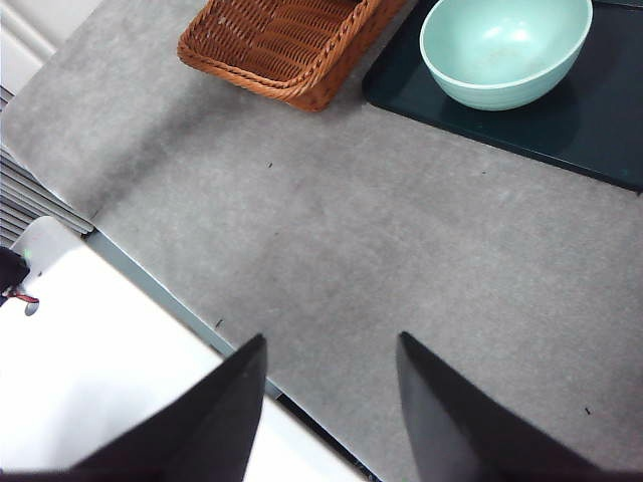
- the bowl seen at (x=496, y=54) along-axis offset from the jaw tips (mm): 313
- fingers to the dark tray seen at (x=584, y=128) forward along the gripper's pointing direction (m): 0.24
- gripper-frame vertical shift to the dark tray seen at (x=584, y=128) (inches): up: 1
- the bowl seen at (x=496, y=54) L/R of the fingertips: right
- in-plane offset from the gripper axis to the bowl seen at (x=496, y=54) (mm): right: 142 / up: 79
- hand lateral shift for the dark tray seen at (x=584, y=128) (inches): right: 7
